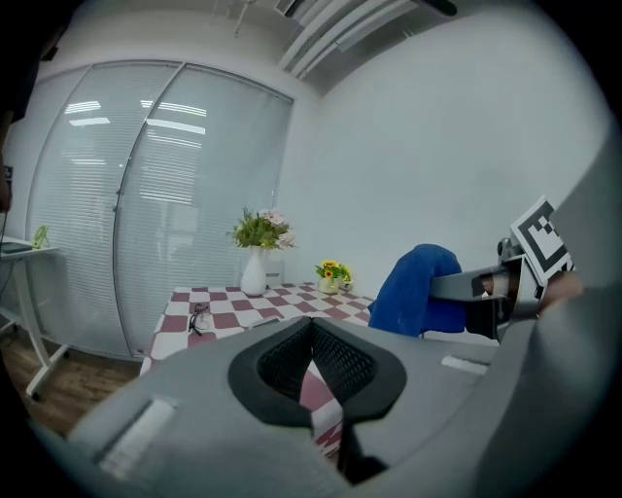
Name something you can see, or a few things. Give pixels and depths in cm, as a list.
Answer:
- cloth [419,293]: 14.1 cm

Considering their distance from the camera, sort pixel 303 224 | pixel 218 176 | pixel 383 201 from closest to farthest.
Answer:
pixel 383 201
pixel 218 176
pixel 303 224

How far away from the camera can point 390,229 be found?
0.633 m

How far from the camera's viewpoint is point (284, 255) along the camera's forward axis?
113.9 cm

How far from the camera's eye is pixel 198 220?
2.639ft

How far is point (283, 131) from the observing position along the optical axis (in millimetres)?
1072

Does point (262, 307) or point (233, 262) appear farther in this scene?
point (233, 262)

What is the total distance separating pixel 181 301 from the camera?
0.371m

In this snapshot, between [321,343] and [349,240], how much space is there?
76.0 cm

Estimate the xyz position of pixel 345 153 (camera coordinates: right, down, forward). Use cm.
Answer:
(23.5, -64.5, 88.4)

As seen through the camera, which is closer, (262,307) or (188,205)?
(262,307)

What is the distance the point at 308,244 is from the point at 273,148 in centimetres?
84.2

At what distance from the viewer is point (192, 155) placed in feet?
2.362

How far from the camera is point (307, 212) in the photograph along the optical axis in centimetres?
113.6

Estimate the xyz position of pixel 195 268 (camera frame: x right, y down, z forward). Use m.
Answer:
(-0.757, 0.141, 0.814)

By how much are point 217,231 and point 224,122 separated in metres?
0.830

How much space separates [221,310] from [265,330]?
0.415m

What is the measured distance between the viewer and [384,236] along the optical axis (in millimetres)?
654
